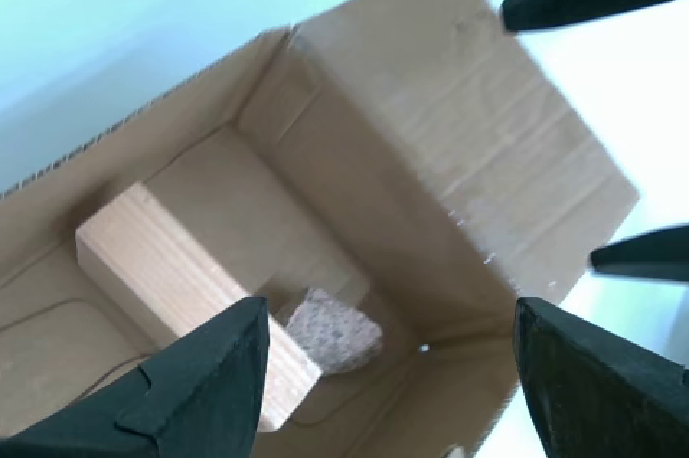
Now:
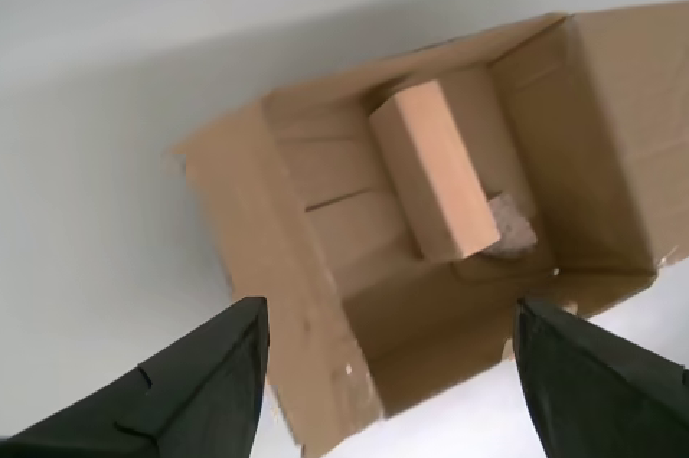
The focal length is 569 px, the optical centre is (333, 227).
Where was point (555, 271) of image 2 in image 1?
[424, 348]
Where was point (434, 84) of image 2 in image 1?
[137, 186]
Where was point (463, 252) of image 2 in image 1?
[274, 420]
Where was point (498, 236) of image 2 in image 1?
[318, 368]
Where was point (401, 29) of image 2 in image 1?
[91, 119]
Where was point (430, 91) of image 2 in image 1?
[132, 199]
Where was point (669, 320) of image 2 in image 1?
hidden
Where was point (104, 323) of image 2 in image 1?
out of view
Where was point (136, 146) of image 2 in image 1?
out of view
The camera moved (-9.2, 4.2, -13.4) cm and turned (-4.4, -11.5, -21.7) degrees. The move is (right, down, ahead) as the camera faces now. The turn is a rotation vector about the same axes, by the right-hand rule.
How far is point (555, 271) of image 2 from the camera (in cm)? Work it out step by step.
In image 1: (424, 348)
Lens distortion: small
With the camera's turn undone = (424, 348) rotated by (4.4, 11.5, 21.7) degrees = (496, 356)
Parallax in y = 356 − 271 = 85 px
Pixels from centre = 356 − 227 = 129 px
Depth = (focal length × move down − pixels from centre × move ahead) / parallax = (569 × 4.2 − 129 × (-13.4)) / 85 = (2389.8 − (-1728.6)) / 85 = 4118.4 / 85 = 48.5 cm
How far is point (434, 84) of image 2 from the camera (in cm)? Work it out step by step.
In image 1: (137, 186)
Lens distortion: small
With the camera's turn undone = (137, 186) rotated by (4.4, 11.5, 21.7) degrees = (290, 99)
Parallax in x = 290 − 434 = -144 px
Pixels from centre = 290 − 333 = -43 px
Depth = (focal length × move right − pixels from centre × move ahead) / parallax = (569 × (-9.2) − (-43) × (-13.4)) / (-144) = (-5234.8 − 576.2) / (-144) = -5811 / (-144) = 40.4 cm
